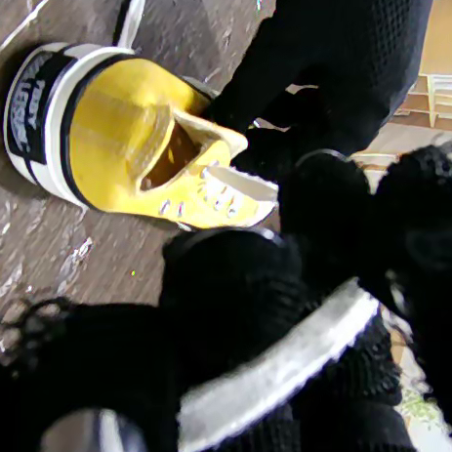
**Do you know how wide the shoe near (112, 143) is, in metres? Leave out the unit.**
0.063

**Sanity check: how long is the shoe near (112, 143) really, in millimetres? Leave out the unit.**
100

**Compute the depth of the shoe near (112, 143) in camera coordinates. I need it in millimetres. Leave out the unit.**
212

